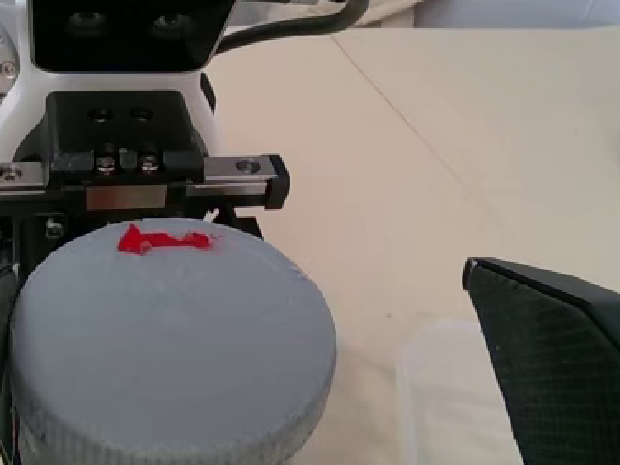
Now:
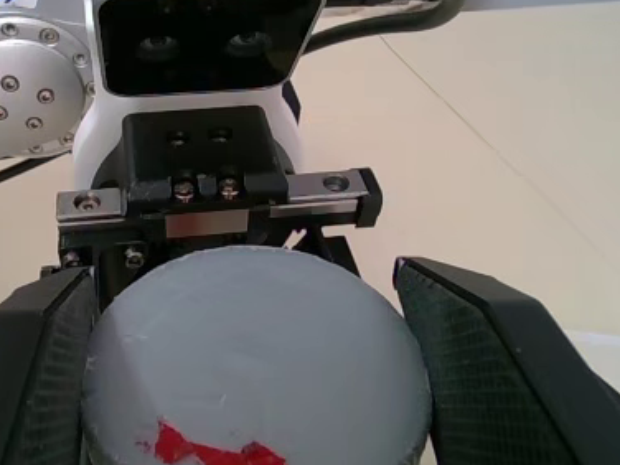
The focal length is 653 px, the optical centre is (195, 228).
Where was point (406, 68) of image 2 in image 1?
[359, 77]
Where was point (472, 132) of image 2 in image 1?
[418, 142]
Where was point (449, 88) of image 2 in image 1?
[399, 99]
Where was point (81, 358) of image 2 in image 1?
on the gripper
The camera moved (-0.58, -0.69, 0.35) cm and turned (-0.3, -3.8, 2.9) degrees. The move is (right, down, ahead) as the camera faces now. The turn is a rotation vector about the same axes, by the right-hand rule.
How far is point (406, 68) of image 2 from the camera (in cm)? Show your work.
Same point in image 1: (359, 77)
Lens distortion: small
With the camera's turn undone = (359, 77) rotated by (0.3, 3.8, -2.9) degrees = (398, 61)
Disparity in x = 398 - 406 = -8 px, too small to triangulate
Estimated depth ~ 58.2 cm
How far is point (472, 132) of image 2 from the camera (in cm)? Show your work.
Same point in image 1: (418, 142)
Lens distortion: small
With the camera's turn undone = (418, 142) rotated by (0.3, 3.8, -2.9) degrees = (463, 124)
Disparity in x = 463 - 472 = -9 px, too small to triangulate
Estimated depth ~ 50.0 cm
